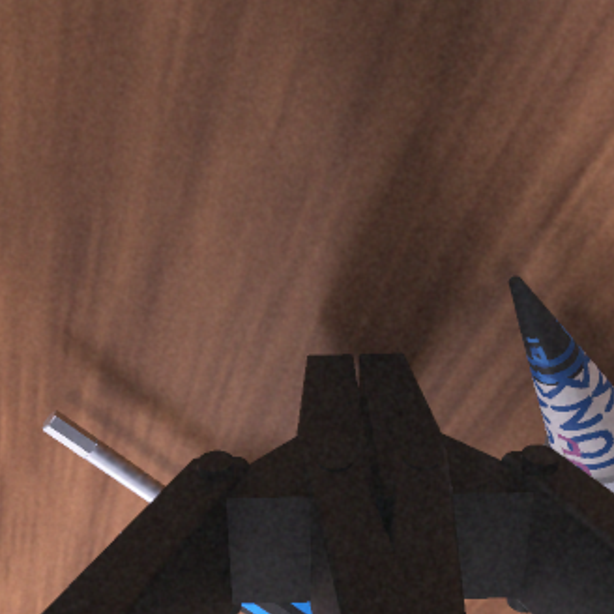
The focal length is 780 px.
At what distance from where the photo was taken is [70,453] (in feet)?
0.571

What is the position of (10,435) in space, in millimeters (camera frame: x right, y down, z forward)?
(-66, 28, 173)

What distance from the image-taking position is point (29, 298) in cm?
14.1

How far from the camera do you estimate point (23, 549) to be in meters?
0.210

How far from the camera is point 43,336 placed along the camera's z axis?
5.81 inches

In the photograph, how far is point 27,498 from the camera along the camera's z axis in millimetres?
191

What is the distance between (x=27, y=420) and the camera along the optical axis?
0.168 m

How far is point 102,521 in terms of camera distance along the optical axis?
0.192 metres

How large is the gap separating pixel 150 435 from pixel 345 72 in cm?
9.3

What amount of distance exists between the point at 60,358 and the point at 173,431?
0.027 meters

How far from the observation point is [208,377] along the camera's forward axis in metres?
0.147

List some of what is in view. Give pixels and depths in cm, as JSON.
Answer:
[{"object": "marker", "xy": [599, 423], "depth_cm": 11.7}]

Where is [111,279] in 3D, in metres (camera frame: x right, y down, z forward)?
(-0.034, -0.005, 0.134)
